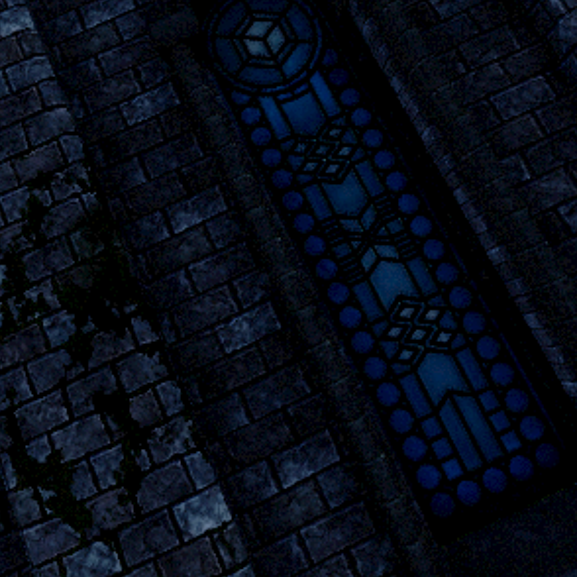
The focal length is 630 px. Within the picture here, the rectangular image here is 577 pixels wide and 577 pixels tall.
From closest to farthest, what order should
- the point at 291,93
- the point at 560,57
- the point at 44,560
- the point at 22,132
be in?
the point at 44,560 → the point at 22,132 → the point at 560,57 → the point at 291,93

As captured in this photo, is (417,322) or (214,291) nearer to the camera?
(214,291)

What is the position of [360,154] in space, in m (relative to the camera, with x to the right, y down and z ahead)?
(0.47, -0.92, 4.22)

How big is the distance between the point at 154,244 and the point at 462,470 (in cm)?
224

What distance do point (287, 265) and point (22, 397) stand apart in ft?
5.07

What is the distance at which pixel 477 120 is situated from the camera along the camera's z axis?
12.5 ft

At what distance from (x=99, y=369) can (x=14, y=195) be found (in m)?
1.09

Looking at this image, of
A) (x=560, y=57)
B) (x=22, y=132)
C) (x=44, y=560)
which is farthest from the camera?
(x=560, y=57)

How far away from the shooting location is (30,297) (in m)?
3.31

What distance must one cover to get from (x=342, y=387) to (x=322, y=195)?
1.40m

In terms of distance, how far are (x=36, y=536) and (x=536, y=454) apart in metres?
2.82

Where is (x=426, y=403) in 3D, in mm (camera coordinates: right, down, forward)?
(807, 654, 4068)

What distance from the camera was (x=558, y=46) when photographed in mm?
3793

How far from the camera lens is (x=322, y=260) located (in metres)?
4.14

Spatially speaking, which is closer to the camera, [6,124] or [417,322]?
[6,124]

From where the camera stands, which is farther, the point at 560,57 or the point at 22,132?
the point at 560,57

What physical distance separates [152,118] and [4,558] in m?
2.58

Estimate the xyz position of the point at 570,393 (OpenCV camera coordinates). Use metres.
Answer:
(1.50, 0.53, 3.75)

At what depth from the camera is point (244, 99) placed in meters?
4.23

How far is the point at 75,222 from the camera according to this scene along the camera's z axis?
132 inches

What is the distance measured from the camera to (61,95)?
348 centimetres

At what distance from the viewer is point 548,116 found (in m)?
3.83

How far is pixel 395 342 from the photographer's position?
410 cm
